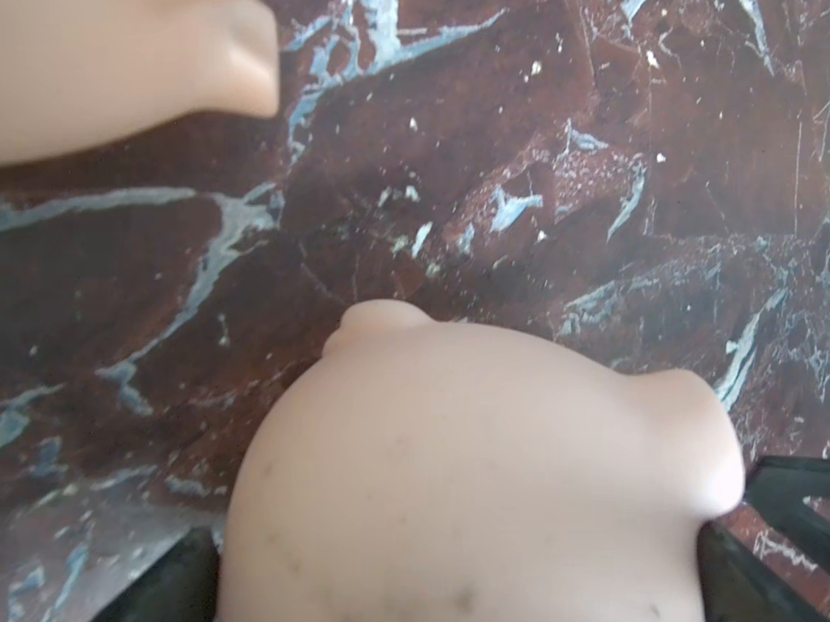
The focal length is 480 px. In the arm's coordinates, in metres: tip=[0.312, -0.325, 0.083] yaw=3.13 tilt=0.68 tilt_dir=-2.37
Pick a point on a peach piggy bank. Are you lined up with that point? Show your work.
Peach piggy bank: at (479, 488)
Spot straight below the gripper: (451, 543)
Offset right in the picture ~ -0.006 m (measured parallel to the ground, though from here the point appears right of the landing spot)
Offset up in the picture ~ 0.019 m
Picture right, in the arm's axes = (cos(yaw), sin(yaw)) = (cos(3.13), sin(3.13)) = (-1.000, 0.012)
Picture up, in the arm's axes = (-sin(yaw), cos(yaw)) = (-0.012, -1.000)
Move = offset right * picture right + offset up * picture up = -0.006 * (-1.000, 0.012) + 0.019 * (-0.012, -1.000) = (0.006, -0.019) m
Target = tip + move = (0.312, -0.325) + (0.006, -0.019) = (0.318, -0.344) m
Distance to move = sqrt(0.006**2 + (-0.019)**2) = 0.01992 m
Lined up (within 0.02 m)? 0.01992 < 0.02, so yes
